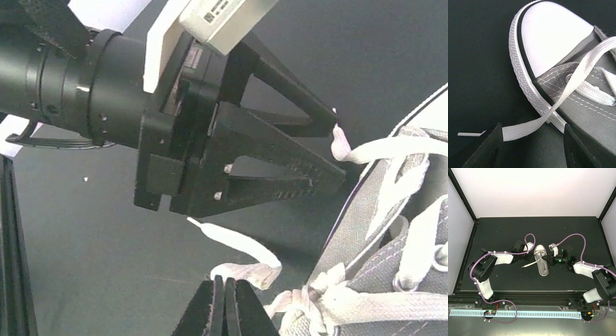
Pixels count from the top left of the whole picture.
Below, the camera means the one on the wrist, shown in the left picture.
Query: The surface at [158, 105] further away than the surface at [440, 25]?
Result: no
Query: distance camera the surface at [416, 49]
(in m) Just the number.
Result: 0.245
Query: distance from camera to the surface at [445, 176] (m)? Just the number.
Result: 0.145
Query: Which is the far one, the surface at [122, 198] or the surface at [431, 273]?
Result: surface at [122, 198]
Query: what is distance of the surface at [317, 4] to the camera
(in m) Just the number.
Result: 0.334
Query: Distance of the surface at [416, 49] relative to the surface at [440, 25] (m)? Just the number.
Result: 0.021
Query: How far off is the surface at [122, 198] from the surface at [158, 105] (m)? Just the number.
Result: 0.228
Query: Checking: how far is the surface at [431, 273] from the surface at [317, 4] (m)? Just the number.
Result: 0.280
